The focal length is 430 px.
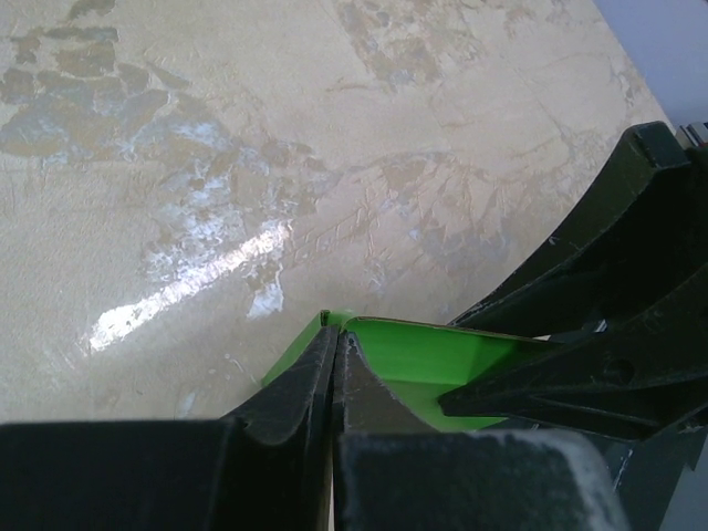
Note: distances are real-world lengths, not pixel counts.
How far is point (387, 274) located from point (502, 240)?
11.1cm

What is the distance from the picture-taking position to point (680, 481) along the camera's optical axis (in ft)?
1.088

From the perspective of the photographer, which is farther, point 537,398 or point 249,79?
point 249,79

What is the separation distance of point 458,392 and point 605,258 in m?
0.076

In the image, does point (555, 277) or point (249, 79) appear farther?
point (249, 79)

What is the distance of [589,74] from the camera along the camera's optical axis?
1.526 feet

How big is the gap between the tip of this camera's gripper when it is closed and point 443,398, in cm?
6.3

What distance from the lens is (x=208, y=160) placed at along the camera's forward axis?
237 millimetres

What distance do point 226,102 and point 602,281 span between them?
21.9 cm

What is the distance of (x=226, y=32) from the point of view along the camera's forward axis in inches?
10.47

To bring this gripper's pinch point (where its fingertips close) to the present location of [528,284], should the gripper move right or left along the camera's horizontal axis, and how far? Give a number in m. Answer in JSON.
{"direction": "right", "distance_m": 0.072}

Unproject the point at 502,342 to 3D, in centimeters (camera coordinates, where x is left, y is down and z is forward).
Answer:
(-5.8, 3.0, 17.5)

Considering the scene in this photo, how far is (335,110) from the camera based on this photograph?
0.289m

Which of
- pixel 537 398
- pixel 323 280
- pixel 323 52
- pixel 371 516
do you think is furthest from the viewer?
pixel 323 52

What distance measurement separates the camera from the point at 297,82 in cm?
28.0

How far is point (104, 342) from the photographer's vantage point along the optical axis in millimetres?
191

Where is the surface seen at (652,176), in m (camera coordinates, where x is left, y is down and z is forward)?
(-0.082, -0.026, 0.121)

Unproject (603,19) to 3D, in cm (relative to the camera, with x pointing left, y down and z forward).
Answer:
(-29.7, -30.6, 52.3)

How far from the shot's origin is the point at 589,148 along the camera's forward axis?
42.4 centimetres

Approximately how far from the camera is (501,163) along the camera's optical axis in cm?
35.4

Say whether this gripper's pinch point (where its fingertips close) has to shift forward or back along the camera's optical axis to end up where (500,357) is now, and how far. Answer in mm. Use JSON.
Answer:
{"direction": "forward", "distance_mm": 29}

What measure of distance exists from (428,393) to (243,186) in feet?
0.493

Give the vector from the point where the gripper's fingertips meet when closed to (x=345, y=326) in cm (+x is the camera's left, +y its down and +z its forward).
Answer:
(-0.3, -0.4, 0.5)

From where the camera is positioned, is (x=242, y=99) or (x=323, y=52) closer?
(x=242, y=99)

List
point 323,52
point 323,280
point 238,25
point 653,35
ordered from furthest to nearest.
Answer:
point 653,35
point 323,52
point 238,25
point 323,280

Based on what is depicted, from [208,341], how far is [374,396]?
14.6 centimetres

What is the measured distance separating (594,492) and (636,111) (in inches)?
23.16
